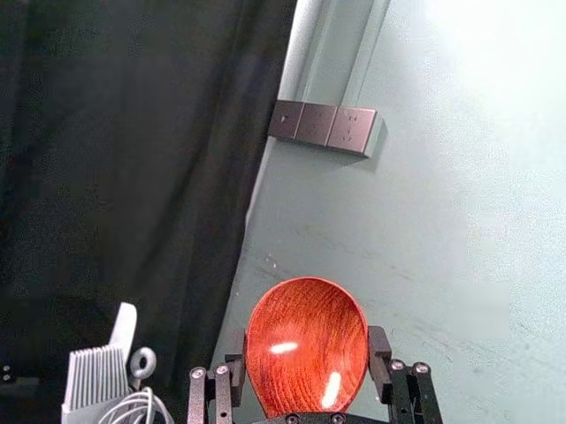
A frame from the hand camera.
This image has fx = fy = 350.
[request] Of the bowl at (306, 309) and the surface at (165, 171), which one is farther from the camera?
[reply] surface at (165, 171)
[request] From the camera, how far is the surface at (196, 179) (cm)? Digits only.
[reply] 81.0
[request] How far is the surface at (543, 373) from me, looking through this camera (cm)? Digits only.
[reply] 51.4
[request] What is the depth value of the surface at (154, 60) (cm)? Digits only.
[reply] 69.0
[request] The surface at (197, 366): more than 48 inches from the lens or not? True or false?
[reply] false
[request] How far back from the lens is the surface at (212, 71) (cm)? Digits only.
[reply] 75.8
